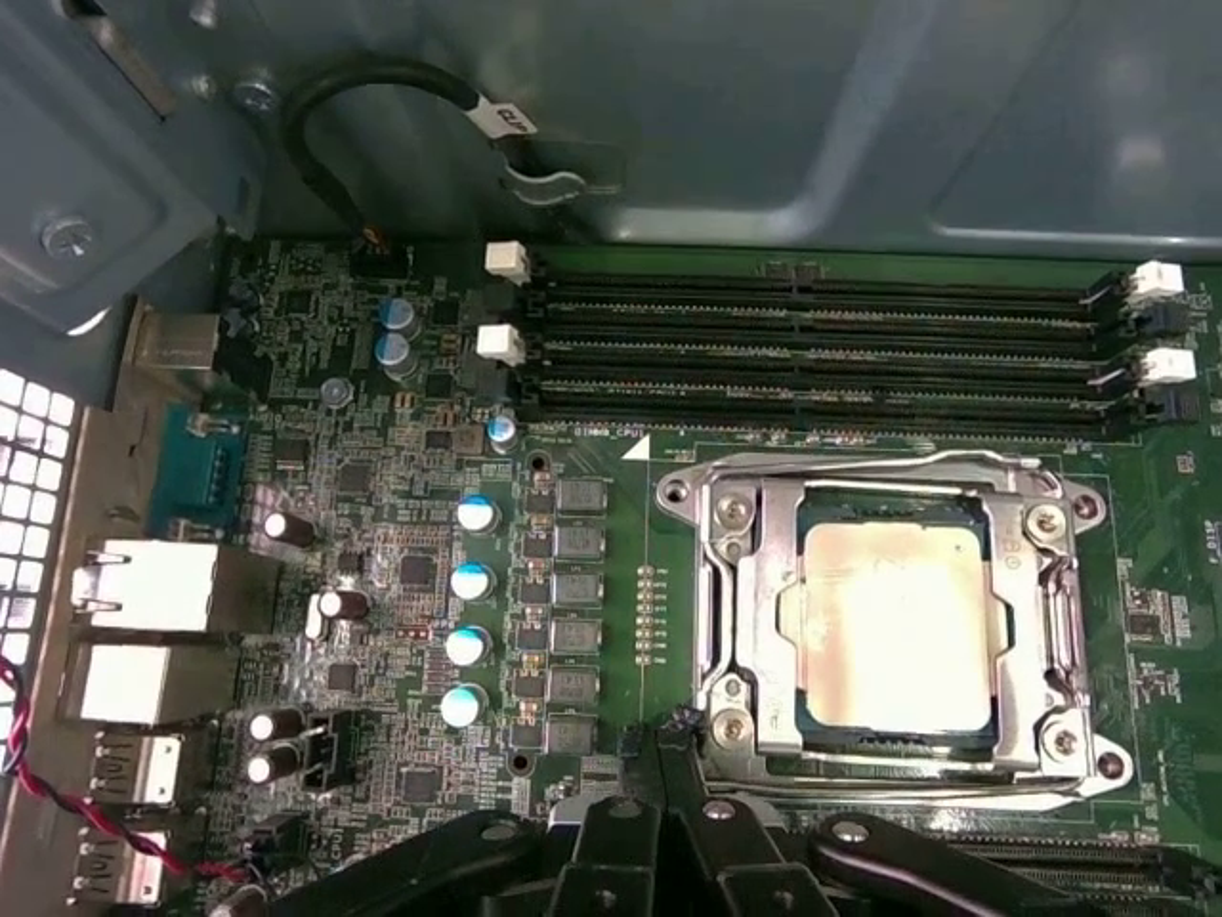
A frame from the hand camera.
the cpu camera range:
16 cm
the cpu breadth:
4 cm
